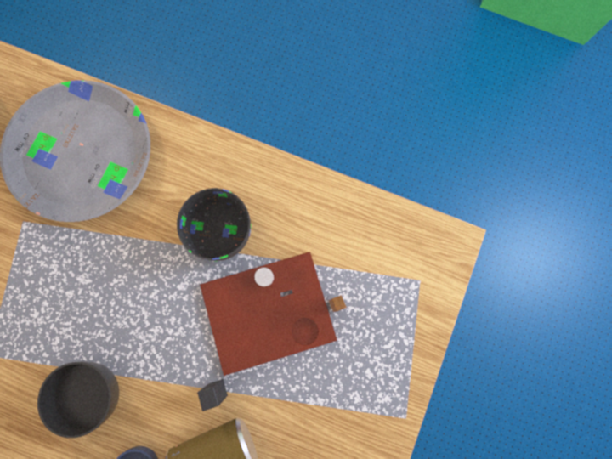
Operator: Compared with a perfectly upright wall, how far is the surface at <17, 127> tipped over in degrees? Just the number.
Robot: 59
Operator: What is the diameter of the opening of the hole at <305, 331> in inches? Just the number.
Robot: 1.6
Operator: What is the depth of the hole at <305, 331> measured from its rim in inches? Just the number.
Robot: 0.3
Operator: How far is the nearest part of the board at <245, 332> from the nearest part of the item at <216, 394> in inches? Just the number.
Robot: 0.2
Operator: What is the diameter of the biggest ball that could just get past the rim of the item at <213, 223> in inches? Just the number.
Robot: 4.1
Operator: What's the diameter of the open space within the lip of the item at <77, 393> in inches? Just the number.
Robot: 3.8
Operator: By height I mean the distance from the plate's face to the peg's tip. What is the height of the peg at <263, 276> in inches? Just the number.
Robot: 0.6
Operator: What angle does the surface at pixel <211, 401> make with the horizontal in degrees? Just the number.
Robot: 1
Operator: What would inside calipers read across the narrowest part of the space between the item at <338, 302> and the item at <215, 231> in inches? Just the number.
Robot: 6.0
